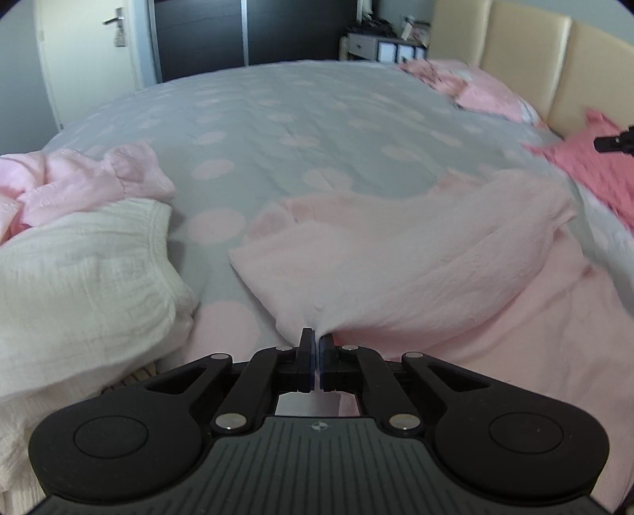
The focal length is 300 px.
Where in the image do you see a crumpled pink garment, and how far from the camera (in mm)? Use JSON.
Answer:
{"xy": [95, 178], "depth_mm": 225}

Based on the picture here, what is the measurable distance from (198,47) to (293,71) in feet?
4.27

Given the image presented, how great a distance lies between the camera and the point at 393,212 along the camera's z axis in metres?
0.36

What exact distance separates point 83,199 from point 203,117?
1.748 feet

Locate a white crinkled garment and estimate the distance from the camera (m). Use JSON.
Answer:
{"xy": [87, 262], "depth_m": 0.185}

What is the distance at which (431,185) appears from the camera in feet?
1.41

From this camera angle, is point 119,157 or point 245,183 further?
point 245,183

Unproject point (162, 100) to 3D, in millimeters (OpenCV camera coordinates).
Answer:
(-550, -577, 815)

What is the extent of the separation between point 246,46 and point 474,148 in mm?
2044

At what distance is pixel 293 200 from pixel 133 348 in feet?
0.74

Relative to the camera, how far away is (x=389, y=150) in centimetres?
51.1

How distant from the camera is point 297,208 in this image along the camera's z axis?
1.057 feet

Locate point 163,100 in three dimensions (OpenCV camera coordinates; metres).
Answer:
(-0.539, -0.569, 0.808)

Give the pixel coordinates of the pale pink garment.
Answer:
(416, 254)

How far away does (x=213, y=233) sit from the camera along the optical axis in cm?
33.2

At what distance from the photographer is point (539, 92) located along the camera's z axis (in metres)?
0.81

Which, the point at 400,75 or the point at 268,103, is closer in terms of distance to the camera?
the point at 268,103

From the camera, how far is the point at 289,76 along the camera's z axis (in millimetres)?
963

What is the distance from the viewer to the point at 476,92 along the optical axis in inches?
32.82

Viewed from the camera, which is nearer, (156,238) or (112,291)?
(112,291)

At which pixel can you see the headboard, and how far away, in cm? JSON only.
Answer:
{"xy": [527, 63], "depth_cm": 79.9}

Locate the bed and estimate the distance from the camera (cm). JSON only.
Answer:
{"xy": [317, 119], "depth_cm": 61.1}
